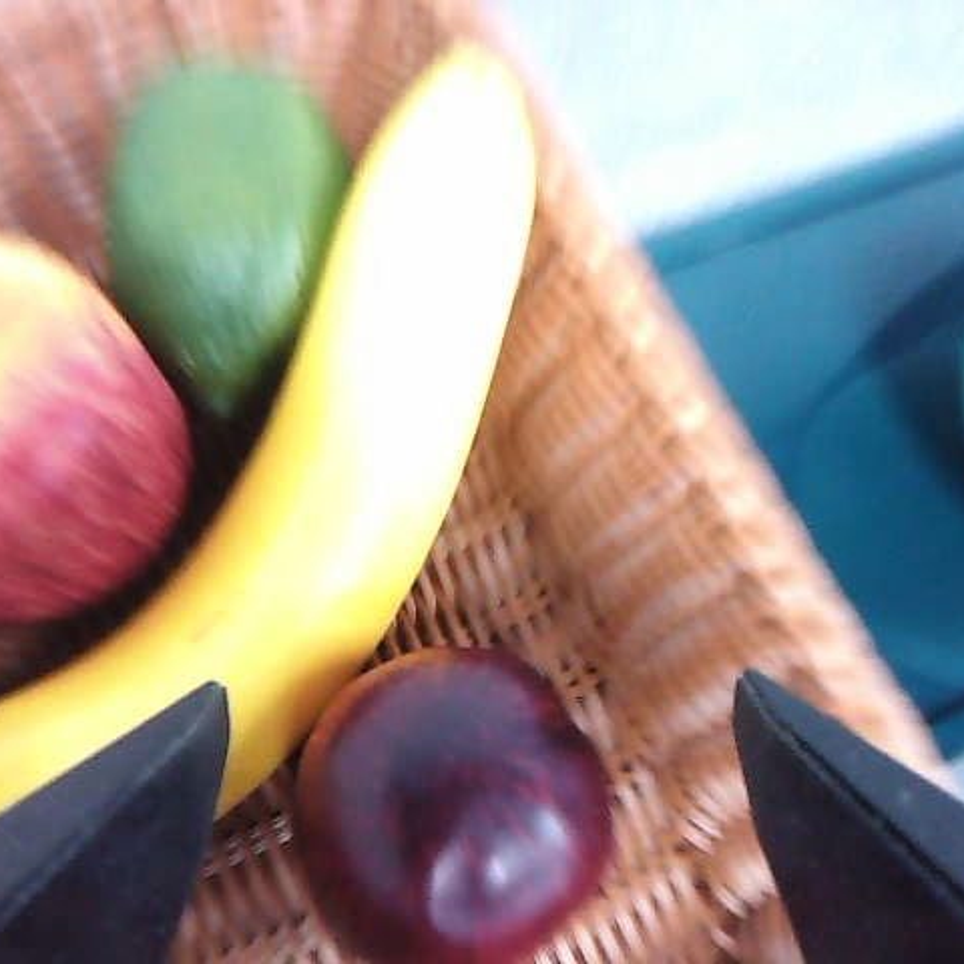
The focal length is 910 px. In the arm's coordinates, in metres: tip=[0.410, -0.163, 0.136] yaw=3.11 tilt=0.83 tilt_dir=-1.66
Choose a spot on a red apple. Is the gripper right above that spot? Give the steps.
Red apple: at (1, 424)
Spot straight below the gripper: (478, 754)
Gap right in the image ≈ -0.086 m
Gap up in the image ≈ 0.054 m
Image right, in the arm's axes = (cos(yaw), sin(yaw)) = (cos(3.11), sin(3.11)) = (-1.000, 0.032)
Image up, in the arm's axes = (-sin(yaw), cos(yaw)) = (-0.032, -1.000)
Move = gap right * image right + gap up * image up = -0.086 * (-1.000, 0.032) + 0.054 * (-0.032, -1.000) = (0.084, -0.057) m
Target = tip + move = (0.410, -0.163) + (0.084, -0.057) = (0.494, -0.220) m
Length of the move = sqrt(0.084^2 + (-0.057)^2) = 0.102 m
Lined up (within 0.02 m)? 0.102 >= 0.02, so no
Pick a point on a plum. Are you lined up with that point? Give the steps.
Plum: at (452, 804)
Spot straight below the gripper: (478, 754)
Gap right in the image ≈ -0.005 m
Gap up in the image ≈ -0.008 m
Image right, in the arm's axes = (cos(yaw), sin(yaw)) = (cos(3.11), sin(3.11)) = (-1.000, 0.032)
Image up, in the arm's axes = (-sin(yaw), cos(yaw)) = (-0.032, -1.000)
Move = gap right * image right + gap up * image up = -0.005 * (-1.000, 0.032) + (-0.008) * (-0.032, -1.000) = (0.005, 0.008) m
Target = tip + move = (0.410, -0.163) + (0.005, 0.008) = (0.415, -0.155) m
Length of the move = sqrt(0.005^2 + 0.008^2) = 0.009 m
Lined up (within 0.02 m)? 0.009 < 0.02, so yes
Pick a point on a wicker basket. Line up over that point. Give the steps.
Wicker basket: at (631, 523)
Spot straight below the gripper: (478, 754)
Gap right in the image ≈ 0.035 m
Gap up in the image ≈ 0.055 m
Image right, in the arm's axes = (cos(yaw), sin(yaw)) = (cos(3.11), sin(3.11)) = (-1.000, 0.032)
Image up, in the arm's axes = (-sin(yaw), cos(yaw)) = (-0.032, -1.000)
Move = gap right * image right + gap up * image up = 0.035 * (-1.000, 0.032) + 0.055 * (-0.032, -1.000) = (-0.037, -0.054) m
Target = tip + move = (0.410, -0.163) + (-0.037, -0.054) = (0.373, -0.217) m
Length of the move = sqrt((-0.037)^2 + (-0.054)^2) = 0.065 m
Lined up before the move (within 0.02 m)? 0.065 >= 0.02, so no
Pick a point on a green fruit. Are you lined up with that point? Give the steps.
Green fruit: at (217, 201)
Spot straight below the gripper: (478, 754)
Gap right in the image ≈ -0.057 m
Gap up in the image ≈ 0.115 m
Image right, in the arm's axes = (cos(yaw), sin(yaw)) = (cos(3.11), sin(3.11)) = (-1.000, 0.032)
Image up, in the arm's axes = (-sin(yaw), cos(yaw)) = (-0.032, -1.000)
Move = gap right * image right + gap up * image up = -0.057 * (-1.000, 0.032) + 0.115 * (-0.032, -1.000) = (0.053, -0.117) m
Target = tip + move = (0.410, -0.163) + (0.053, -0.117) = (0.463, -0.280) m
Length of the move = sqrt(0.053^2 + (-0.117)^2) = 0.128 m
Lined up (within 0.02 m)? 0.128 >= 0.02, so no
